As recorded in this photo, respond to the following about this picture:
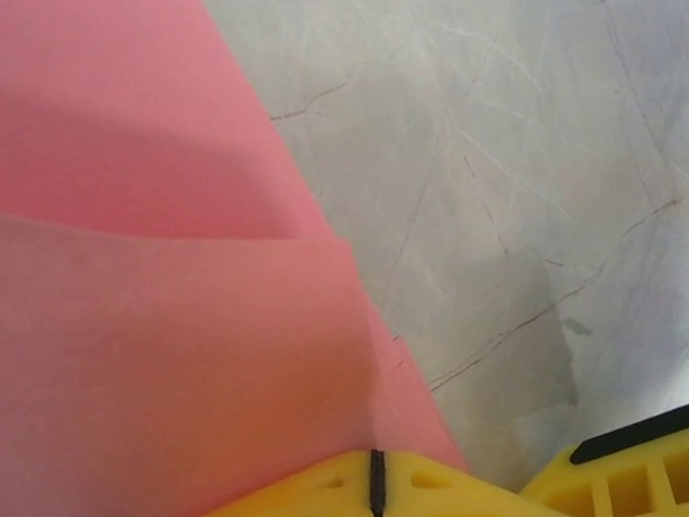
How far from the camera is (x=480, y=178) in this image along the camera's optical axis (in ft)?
0.333

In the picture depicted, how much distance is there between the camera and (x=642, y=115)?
0.426ft

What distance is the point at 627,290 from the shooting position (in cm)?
13.5

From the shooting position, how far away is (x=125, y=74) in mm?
66

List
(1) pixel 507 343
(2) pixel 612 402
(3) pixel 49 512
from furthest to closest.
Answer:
(2) pixel 612 402 > (1) pixel 507 343 > (3) pixel 49 512

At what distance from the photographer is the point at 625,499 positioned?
0.104 meters

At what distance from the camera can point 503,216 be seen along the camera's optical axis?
0.106 m

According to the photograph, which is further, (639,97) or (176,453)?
(639,97)

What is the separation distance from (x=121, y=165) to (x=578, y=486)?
0.099m

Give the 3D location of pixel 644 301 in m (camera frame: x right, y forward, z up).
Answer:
(0.078, 0.141, -0.011)

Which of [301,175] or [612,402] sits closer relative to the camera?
[301,175]

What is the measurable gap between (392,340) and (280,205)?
1.28 inches

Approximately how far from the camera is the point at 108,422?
0.212ft

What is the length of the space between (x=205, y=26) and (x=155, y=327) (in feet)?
0.124

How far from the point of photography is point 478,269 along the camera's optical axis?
104 millimetres

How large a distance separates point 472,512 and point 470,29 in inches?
3.03

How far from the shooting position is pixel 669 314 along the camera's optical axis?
150 millimetres

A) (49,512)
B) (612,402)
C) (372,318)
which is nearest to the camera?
(49,512)

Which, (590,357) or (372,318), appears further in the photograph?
(590,357)

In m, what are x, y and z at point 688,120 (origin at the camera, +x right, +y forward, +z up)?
(0.091, 0.142, 0.036)

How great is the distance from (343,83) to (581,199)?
0.065 m

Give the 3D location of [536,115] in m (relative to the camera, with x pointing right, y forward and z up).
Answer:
(0.038, 0.108, 0.028)

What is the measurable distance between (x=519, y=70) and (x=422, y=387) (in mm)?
62
